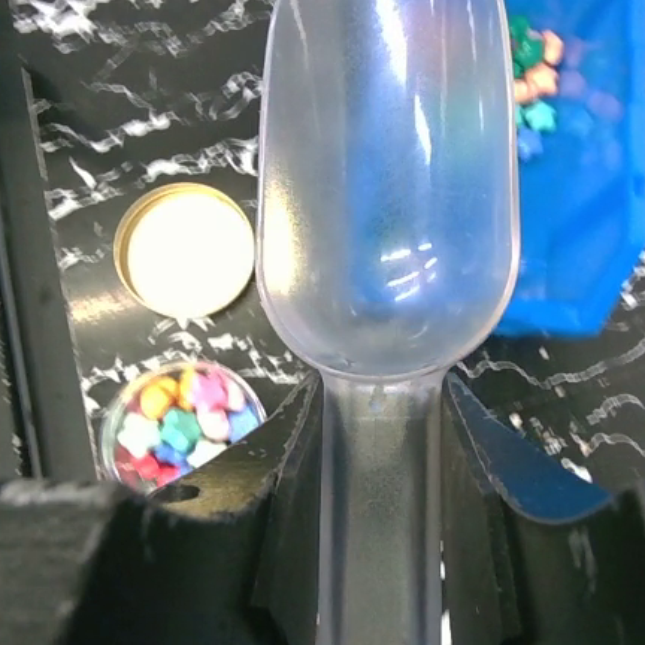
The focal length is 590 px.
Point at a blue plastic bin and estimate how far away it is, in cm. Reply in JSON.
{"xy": [584, 193], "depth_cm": 35.5}
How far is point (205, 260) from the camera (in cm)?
37.6
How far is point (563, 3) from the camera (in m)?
0.397
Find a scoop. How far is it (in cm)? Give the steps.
Location: (388, 212)
Edge pixels: (263, 301), (506, 301)
Size in pixels = 506 - 263 = 243 px
Real size ≈ 5.4 cm
Distance from the camera = focal length × real size / size in pixels = 590 × 5.4 / 243 = 13.1 cm
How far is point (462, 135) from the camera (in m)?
0.130
